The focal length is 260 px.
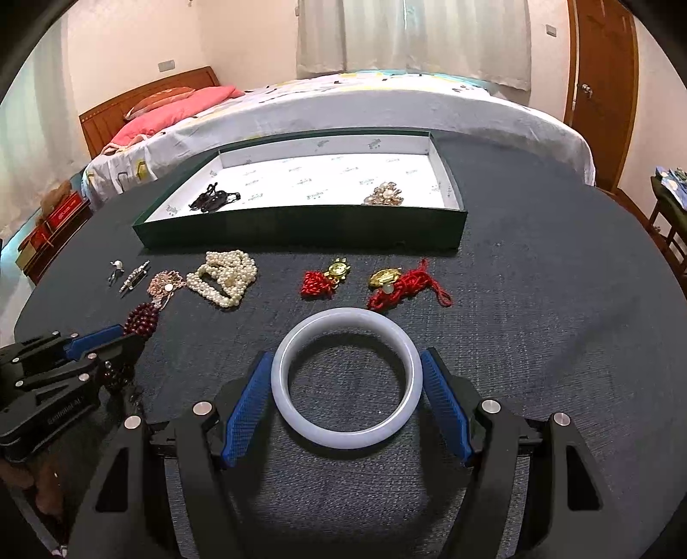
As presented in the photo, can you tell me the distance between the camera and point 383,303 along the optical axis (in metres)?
0.152

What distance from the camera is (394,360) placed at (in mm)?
135

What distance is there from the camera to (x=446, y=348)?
0.135 metres

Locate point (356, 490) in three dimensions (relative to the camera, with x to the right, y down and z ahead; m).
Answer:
(0.004, 0.090, 0.091)

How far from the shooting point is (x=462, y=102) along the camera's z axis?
0.408m

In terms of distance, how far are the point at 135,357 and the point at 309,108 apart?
0.590 meters

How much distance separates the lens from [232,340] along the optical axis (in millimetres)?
152

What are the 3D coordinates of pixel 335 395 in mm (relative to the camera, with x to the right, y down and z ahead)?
(-6, 54, 125)

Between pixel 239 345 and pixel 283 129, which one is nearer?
pixel 239 345

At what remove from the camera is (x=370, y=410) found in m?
0.118

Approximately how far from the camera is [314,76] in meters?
1.462

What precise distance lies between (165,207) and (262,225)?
182mm

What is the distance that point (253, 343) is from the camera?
0.149 m

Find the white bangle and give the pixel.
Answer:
(347, 389)

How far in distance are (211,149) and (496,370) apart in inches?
29.65

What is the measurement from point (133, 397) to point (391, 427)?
16.7cm

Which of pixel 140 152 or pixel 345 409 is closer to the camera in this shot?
pixel 345 409

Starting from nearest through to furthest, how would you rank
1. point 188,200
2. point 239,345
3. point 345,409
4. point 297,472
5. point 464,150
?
point 297,472 < point 345,409 < point 239,345 < point 188,200 < point 464,150
